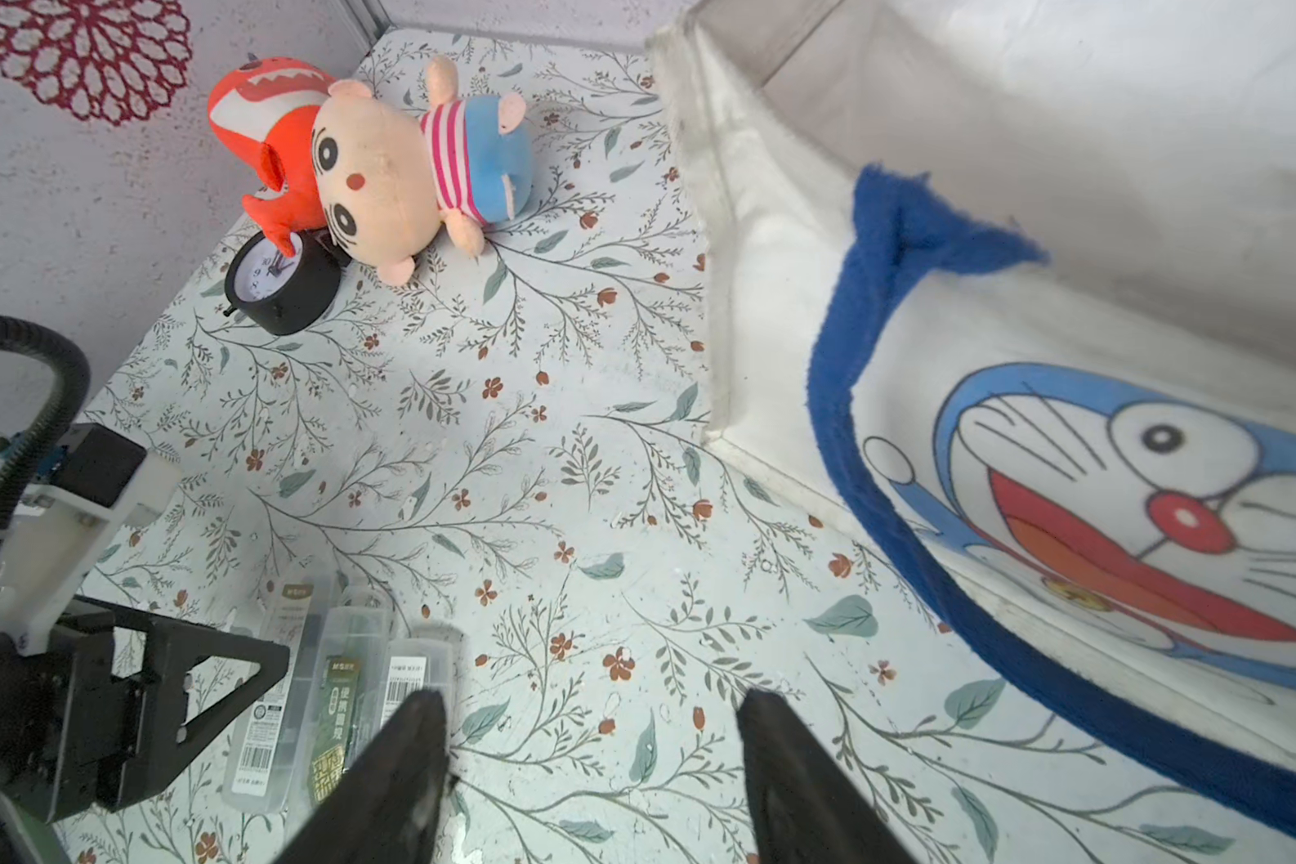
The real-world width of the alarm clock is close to 97 millimeters.
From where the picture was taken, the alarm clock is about 457 millimeters away.
